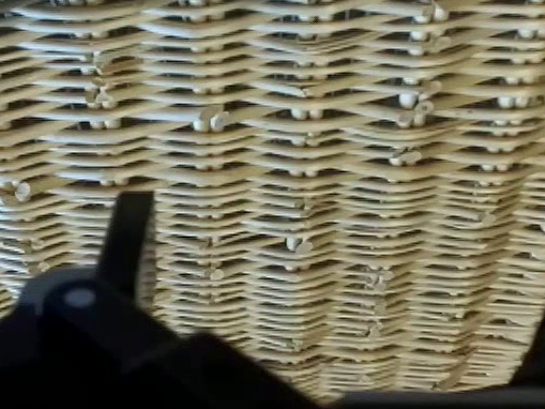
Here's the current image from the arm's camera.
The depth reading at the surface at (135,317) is 4.4 inches.
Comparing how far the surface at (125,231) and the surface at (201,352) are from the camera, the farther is the surface at (125,231).
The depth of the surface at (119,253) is 5.1 inches.
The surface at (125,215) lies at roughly 5.6 inches from the camera.
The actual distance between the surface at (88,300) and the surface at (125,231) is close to 1.0 inches.
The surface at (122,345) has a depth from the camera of 4.0 inches.
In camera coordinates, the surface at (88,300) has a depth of 4.5 inches.
